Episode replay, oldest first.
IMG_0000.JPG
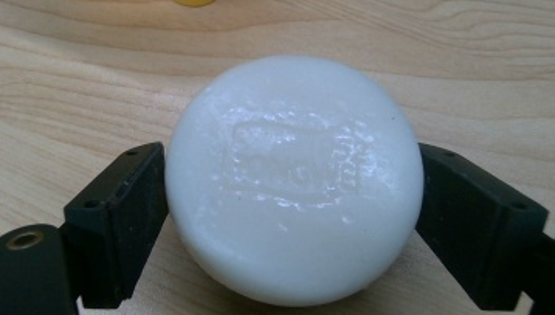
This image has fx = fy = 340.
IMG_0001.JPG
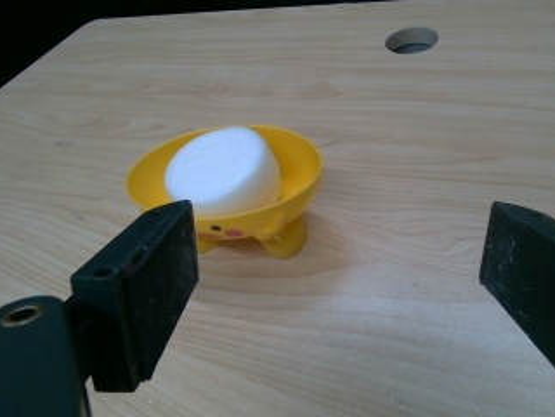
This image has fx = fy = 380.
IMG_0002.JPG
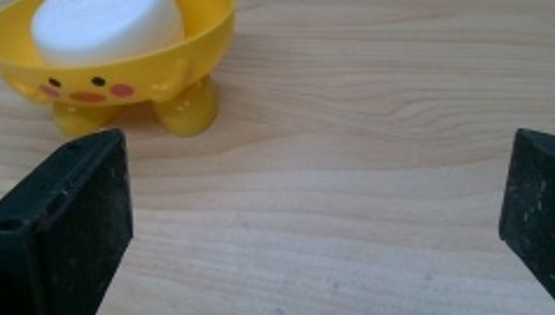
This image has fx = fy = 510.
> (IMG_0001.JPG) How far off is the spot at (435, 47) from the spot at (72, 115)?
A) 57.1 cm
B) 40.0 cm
B
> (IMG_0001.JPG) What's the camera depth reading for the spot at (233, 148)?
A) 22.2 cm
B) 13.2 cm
A
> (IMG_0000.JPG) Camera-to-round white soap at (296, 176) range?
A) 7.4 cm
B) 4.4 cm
A
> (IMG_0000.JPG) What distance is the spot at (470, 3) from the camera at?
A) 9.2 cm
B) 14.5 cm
B
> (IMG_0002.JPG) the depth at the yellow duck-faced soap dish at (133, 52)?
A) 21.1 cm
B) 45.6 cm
A
